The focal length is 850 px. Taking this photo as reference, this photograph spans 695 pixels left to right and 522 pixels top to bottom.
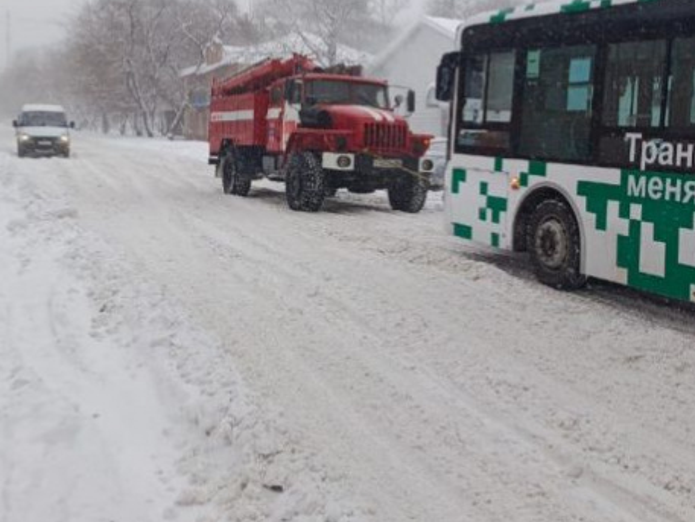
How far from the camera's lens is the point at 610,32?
7773mm

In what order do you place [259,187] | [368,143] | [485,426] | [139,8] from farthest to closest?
[139,8]
[259,187]
[368,143]
[485,426]

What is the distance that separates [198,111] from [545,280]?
6506cm

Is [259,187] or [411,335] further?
[259,187]

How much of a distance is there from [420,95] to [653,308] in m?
37.2

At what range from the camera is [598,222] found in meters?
7.97

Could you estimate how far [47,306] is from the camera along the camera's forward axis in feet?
24.9

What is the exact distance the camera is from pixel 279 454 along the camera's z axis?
4518 millimetres

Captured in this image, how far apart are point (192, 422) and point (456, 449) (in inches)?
59.8

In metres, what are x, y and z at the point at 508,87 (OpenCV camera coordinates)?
(1.78, -1.92, 9.21)

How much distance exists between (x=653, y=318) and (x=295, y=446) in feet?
13.4

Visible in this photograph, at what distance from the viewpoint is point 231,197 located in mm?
18130

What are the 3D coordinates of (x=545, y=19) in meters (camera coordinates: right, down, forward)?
(2.08, -2.55, 8.69)

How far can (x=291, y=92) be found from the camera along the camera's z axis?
1625 centimetres

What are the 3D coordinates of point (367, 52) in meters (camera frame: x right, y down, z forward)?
(1.46, -15.17, 61.54)

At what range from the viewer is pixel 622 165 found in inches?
300

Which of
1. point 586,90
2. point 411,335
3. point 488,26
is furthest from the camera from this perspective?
point 488,26

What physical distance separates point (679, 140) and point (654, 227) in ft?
2.61

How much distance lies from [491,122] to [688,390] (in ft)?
15.7

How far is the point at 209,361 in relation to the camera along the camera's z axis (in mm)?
6024

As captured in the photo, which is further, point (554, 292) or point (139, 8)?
point (139, 8)

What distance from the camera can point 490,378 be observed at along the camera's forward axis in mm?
5703
